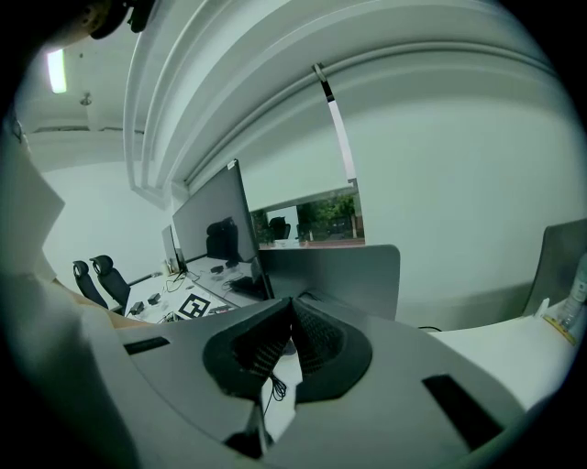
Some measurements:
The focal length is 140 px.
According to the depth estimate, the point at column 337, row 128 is 490 mm from the camera.
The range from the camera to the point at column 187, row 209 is 409 mm.
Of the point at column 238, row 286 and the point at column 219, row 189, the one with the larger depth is the point at column 238, row 286.
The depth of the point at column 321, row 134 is 534 mm.
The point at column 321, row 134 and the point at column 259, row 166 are 404 mm apart.
